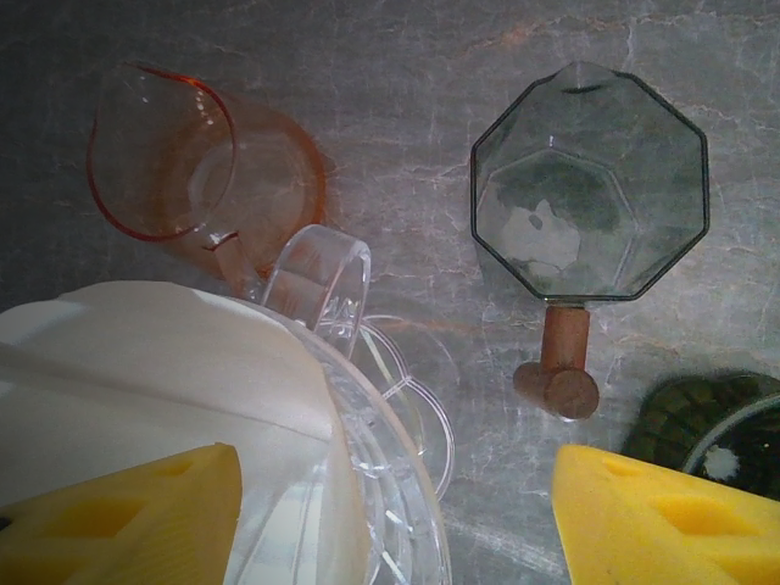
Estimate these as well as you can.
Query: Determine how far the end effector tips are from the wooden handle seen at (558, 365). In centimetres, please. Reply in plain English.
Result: About 10.4 centimeters.
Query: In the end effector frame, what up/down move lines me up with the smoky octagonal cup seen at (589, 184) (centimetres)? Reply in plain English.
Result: Go 1.1 centimeters up.
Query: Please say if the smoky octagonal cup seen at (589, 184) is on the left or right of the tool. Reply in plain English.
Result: Should be right.
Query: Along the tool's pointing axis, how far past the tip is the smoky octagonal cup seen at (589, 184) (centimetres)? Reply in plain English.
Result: 18.6 centimeters more.
